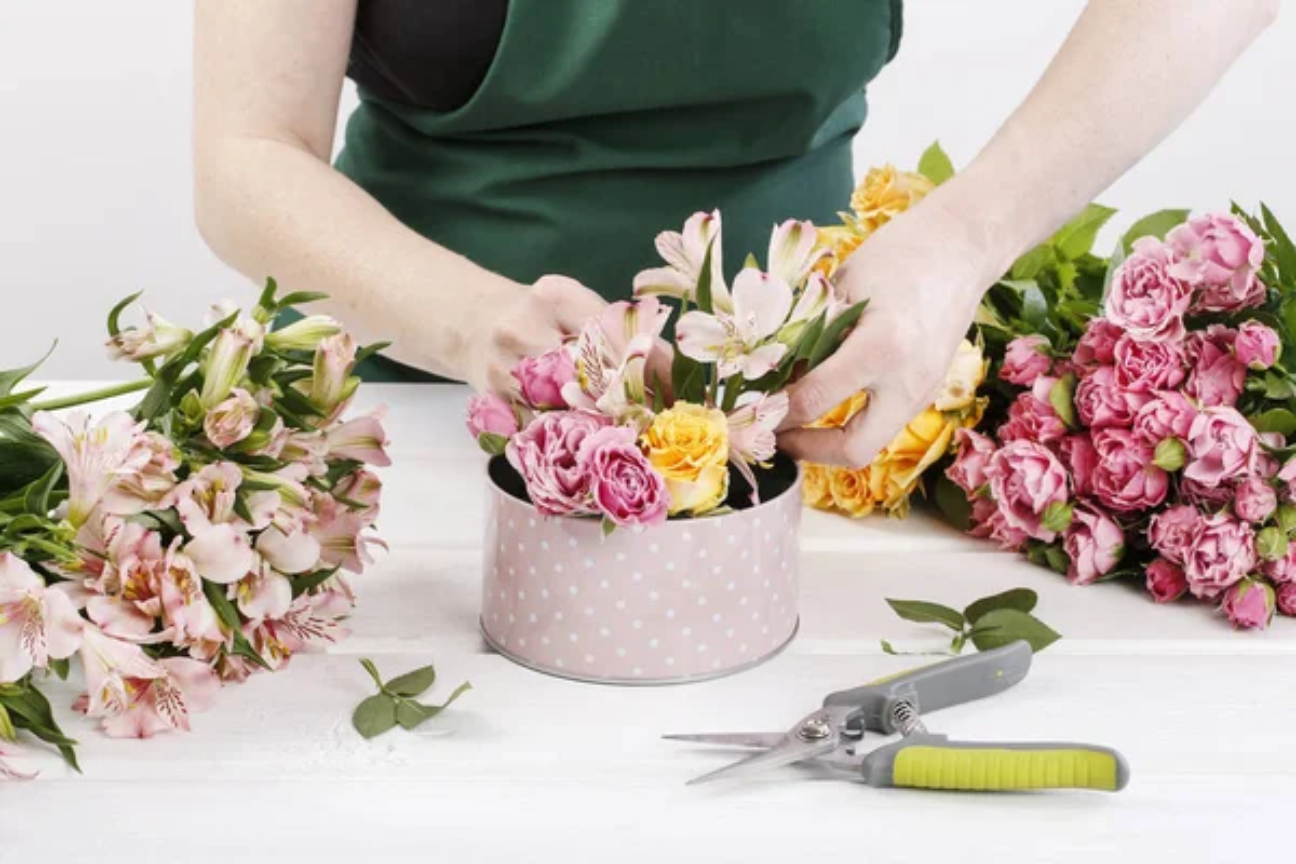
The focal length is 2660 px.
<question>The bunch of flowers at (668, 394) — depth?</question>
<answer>1.16 metres</answer>
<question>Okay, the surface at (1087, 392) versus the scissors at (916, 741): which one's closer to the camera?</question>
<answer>The scissors at (916, 741)</answer>
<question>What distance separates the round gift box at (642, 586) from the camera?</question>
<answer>1.12 metres</answer>
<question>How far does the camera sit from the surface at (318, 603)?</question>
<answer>1.17 metres</answer>
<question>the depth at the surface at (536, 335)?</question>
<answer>1.17 metres</answer>
